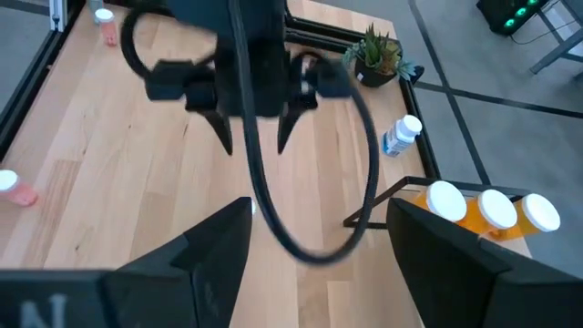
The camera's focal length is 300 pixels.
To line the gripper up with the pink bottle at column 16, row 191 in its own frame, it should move 349 millimeters left and 103 millimeters down.
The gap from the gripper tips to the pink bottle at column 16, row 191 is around 428 millimeters.
